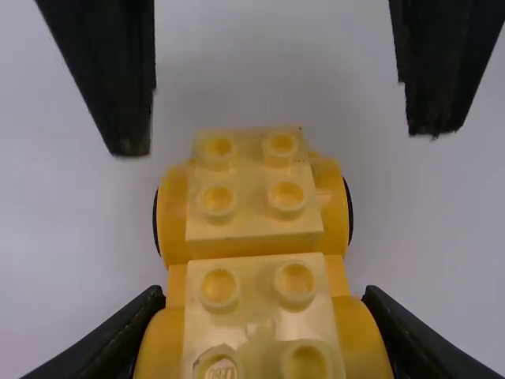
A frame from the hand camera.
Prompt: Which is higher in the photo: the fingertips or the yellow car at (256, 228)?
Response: the yellow car at (256, 228)

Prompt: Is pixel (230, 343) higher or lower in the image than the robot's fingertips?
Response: lower

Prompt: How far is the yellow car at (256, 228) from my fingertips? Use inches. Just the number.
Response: 1.2

